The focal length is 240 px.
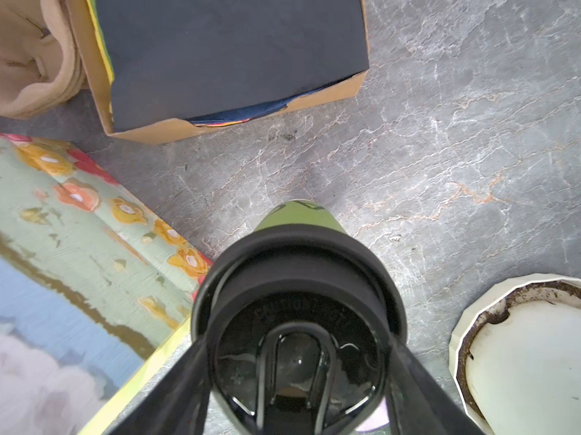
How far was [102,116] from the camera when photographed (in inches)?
7.54

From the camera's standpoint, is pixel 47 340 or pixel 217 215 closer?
pixel 47 340

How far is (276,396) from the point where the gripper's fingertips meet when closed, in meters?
0.019

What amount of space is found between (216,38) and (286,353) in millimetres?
203

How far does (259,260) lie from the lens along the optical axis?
89mm

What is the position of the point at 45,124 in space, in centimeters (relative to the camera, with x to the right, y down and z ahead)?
(-26.0, -9.3, 26.3)

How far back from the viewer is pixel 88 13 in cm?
19.1

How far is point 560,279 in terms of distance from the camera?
216 millimetres

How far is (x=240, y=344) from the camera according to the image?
0.289ft

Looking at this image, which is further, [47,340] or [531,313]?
[531,313]

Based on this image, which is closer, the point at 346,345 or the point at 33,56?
the point at 346,345

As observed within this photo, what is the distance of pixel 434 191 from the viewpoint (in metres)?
0.228

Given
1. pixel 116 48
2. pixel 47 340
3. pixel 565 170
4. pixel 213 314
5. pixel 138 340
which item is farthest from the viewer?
pixel 565 170

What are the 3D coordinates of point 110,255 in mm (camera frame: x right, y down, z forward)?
(-133, 26, 185)

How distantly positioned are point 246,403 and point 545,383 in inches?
8.37

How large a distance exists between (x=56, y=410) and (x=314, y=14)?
249 mm

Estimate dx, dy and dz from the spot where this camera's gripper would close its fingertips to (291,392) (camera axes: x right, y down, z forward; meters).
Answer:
(-0.001, 0.016, 0.001)

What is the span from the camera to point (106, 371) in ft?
0.424

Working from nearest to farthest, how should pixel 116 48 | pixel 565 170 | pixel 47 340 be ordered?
pixel 47 340, pixel 116 48, pixel 565 170

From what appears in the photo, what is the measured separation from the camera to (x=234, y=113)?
7.77 inches

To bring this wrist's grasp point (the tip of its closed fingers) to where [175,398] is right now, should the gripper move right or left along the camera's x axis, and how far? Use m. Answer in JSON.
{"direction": "left", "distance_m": 0.032}

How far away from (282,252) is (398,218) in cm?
18.3

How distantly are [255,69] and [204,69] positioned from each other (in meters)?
0.039

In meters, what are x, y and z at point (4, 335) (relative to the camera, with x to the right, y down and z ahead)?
(-0.127, 0.049, 0.113)

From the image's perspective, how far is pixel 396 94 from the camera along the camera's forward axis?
218mm

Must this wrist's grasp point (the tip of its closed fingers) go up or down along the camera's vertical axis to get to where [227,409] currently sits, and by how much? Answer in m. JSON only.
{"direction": "down", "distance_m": 0.019}

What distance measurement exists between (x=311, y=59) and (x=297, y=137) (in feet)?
0.226
